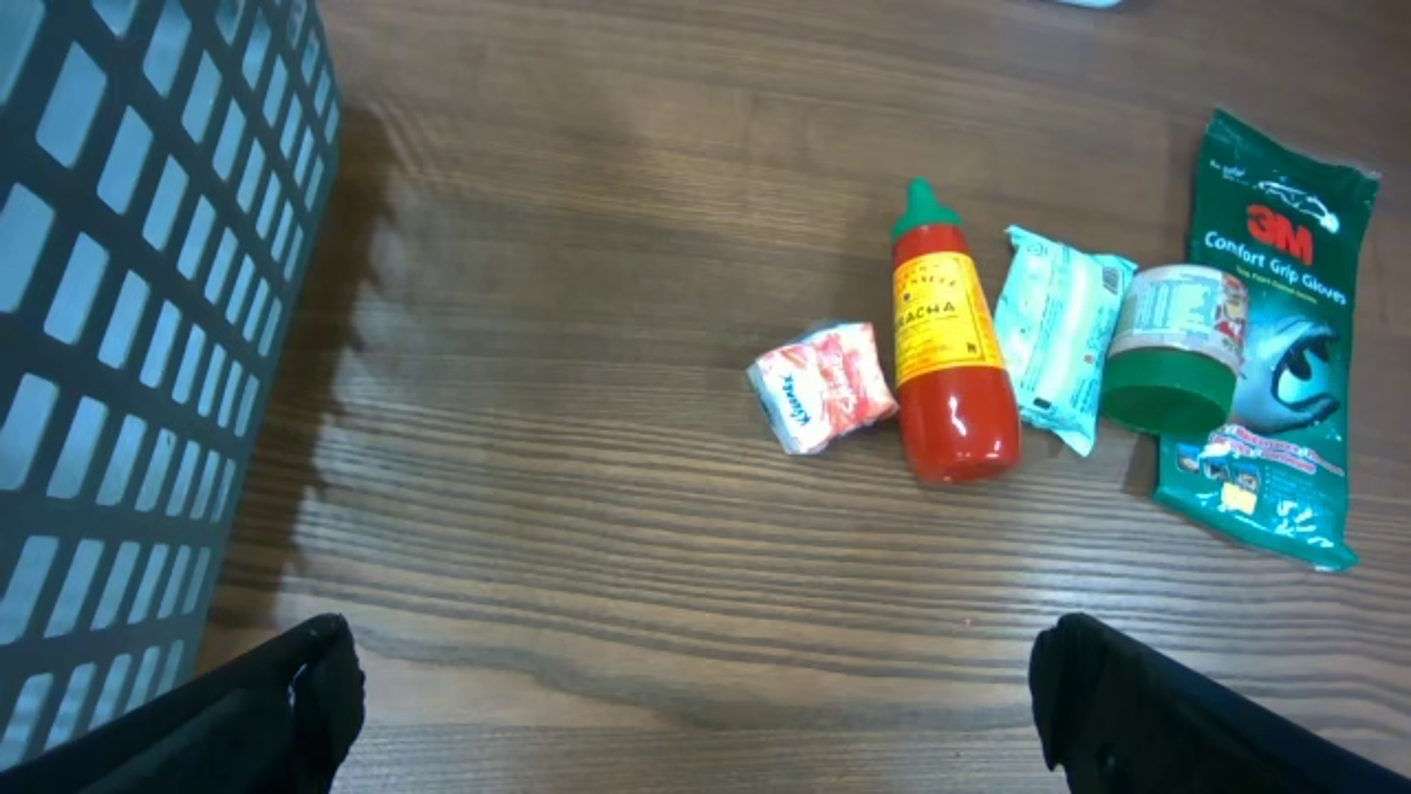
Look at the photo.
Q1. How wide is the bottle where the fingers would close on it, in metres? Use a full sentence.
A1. The bottle is approximately 0.05 m in width.

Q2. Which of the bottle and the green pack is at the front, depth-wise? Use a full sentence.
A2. Between the bottle and the green pack, the one closer to the camera is the bottle.

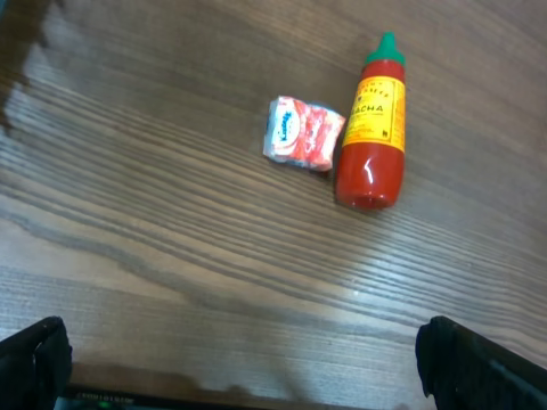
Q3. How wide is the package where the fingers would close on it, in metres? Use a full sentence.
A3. The package is approximately 0.06 m in width.

